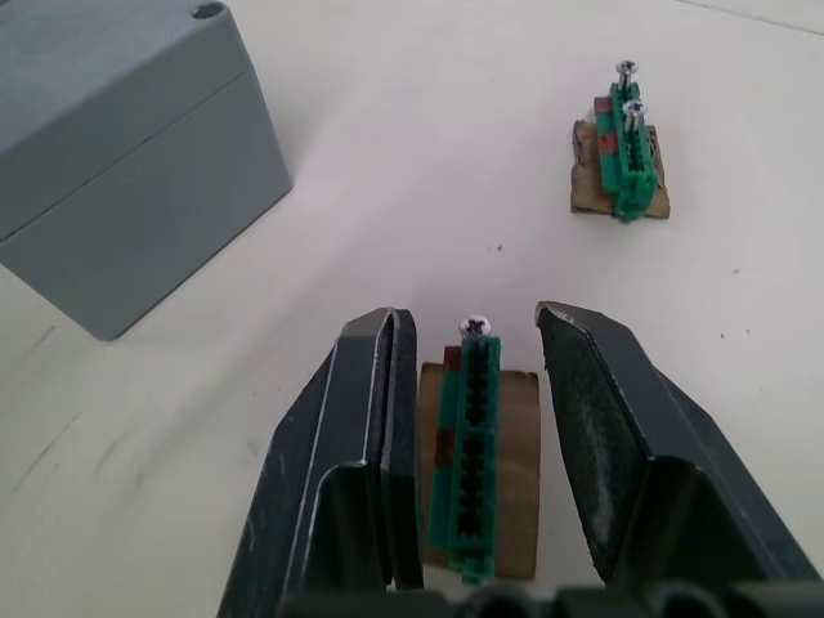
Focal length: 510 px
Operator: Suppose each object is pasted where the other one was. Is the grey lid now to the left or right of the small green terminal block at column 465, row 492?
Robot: Right
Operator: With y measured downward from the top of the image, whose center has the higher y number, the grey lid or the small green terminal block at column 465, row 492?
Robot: The small green terminal block
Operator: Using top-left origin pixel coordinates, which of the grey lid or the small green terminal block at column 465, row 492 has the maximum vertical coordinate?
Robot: The small green terminal block
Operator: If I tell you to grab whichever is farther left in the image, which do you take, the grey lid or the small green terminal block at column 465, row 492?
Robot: The grey lid
